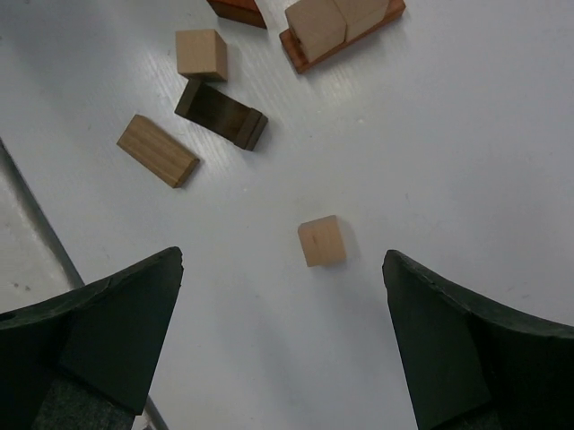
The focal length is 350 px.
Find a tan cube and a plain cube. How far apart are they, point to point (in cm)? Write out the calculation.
Tan cube: at (319, 235), depth ≈ 25.9 cm
Plain cube: at (202, 49), depth ≈ 25.0 cm
Difference across the image ≈ 15.7 cm
Depth difference = 25.9 - 25.0 = 0.9 cm
Distance = √(difference across the image² + depth difference²) = √(15.7² + 0.9²) = 15.7 cm
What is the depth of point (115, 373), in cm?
9.6
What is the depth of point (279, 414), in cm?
31.2
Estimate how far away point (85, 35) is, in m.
0.285
